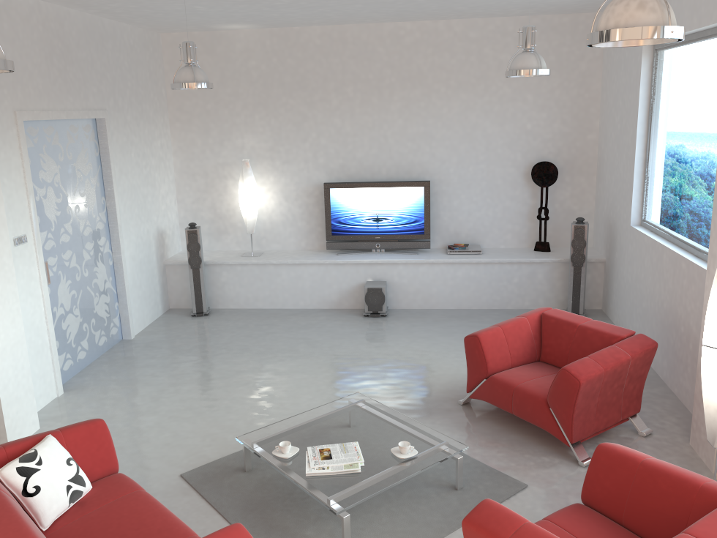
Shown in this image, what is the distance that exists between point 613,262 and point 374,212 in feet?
9.58

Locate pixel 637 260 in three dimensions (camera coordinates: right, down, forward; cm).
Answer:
(283, -9, 659)

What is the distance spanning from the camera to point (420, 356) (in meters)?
6.65

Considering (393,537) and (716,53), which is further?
(716,53)

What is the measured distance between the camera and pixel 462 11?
725 centimetres

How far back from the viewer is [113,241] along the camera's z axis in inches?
281

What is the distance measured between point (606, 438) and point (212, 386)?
343 centimetres

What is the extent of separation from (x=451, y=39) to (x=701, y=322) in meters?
4.59

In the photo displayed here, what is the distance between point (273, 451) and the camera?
4.26 m

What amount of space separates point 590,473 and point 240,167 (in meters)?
6.34

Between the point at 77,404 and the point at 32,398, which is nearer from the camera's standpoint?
the point at 32,398

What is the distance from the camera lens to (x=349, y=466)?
13.2 feet

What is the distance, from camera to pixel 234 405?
18.5 ft

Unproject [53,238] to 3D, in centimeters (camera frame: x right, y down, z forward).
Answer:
(-286, -29, 606)

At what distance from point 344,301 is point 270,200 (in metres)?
1.70

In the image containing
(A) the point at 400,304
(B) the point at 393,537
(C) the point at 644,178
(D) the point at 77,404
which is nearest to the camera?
(B) the point at 393,537

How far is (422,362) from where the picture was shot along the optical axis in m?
6.48

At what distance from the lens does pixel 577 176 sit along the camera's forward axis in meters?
8.19

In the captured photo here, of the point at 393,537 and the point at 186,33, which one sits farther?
the point at 186,33

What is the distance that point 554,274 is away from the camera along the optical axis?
7.92 meters

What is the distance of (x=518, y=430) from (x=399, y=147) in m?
4.38

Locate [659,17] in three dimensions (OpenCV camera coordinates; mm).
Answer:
(1189, -991, 2565)

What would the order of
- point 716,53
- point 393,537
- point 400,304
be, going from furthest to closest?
point 400,304
point 716,53
point 393,537
